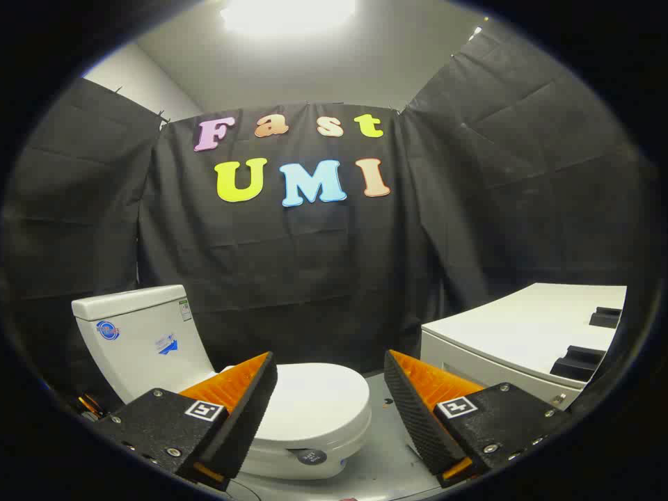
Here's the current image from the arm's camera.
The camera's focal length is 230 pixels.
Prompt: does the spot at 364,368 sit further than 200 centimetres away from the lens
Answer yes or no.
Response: no

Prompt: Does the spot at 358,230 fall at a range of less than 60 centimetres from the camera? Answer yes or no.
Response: no

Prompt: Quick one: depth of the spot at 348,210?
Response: 125.7 centimetres

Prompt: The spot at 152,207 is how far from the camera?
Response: 98.4 centimetres

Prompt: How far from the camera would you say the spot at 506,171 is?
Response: 71.4 centimetres

